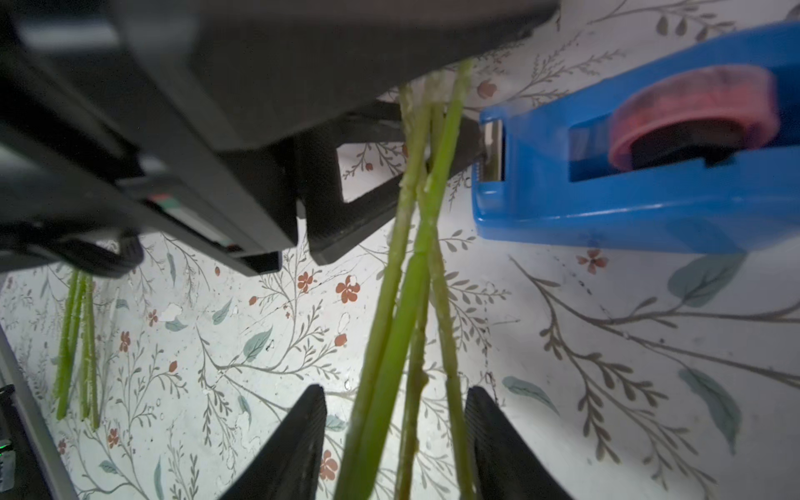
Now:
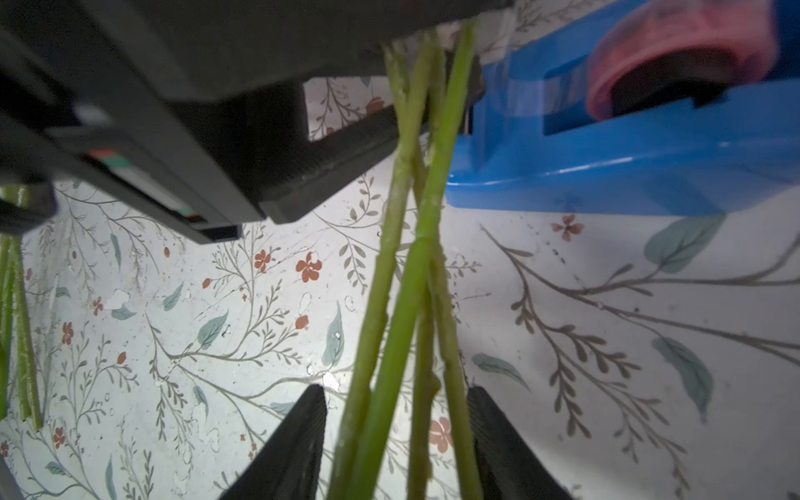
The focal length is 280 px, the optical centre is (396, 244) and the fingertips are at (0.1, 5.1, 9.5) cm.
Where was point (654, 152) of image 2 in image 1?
[672, 201]
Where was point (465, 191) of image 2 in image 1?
[495, 226]
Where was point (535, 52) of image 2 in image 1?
[561, 106]
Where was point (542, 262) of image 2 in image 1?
[569, 292]
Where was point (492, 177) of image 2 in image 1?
[521, 216]
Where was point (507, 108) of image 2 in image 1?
[535, 155]
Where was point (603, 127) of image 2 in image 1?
[625, 178]
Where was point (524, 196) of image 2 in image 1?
[551, 231]
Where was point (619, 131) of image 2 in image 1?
[639, 182]
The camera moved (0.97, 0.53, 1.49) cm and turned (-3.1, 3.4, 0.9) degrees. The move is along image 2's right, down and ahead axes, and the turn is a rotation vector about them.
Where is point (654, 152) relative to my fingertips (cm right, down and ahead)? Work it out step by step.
Same point in image 1: (672, 201)
Lens distortion: small
Without the rotation = (672, 201) rotated by (3.1, -3.4, -0.9) degrees = (643, 184)
Parallax in y = 184 - 152 = 32 px
Pixels from centre = 184 - 244 = -60 px
Depth = (focal length · move down - pixels from centre · move ahead) / parallax = (280 · 0.53 - (-60) · 1.49) / 32 = (148.4 - (-89.4)) / 32 = 237.8 / 32 = 7.4 cm
Right of the camera ≈ 6.9 cm
Down from the camera ≈ -2.3 cm
From the fingertips = (right, down, depth) - fingertips = (6.9, -2.3, 7.4) - (0.1, 5.1, 9.5) = (6.8, -7.4, -2.1) cm
Between the fingers? no
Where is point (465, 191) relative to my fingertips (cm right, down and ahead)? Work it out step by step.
Same point in image 1: (495, 226)
Lens distortion: small, but non-square pixels can throw off triangulation
Estimated depth ≈ 11.6 cm
Right of the camera = (x - centre x) · depth / focal length = (465 - 396) · 11.6 / 280 = 2.9 cm
Down from the camera = (y - centre y) · depth / focal length = (191 - 244) · 11.6 / 280 = -2.2 cm
From the fingertips = (right, down, depth) - fingertips = (2.9, -2.2, 11.6) - (0.1, 5.1, 9.5) = (2.8, -7.3, 2.1) cm
Between the fingers? no
